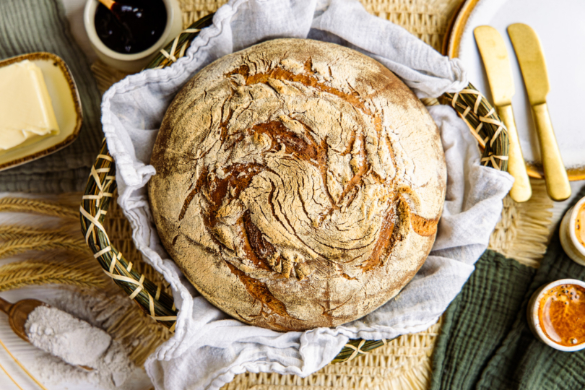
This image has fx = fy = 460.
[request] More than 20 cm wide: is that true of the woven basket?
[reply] Yes
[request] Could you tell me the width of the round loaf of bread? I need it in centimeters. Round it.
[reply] 22 cm
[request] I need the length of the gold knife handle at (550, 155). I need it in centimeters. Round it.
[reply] 9 cm
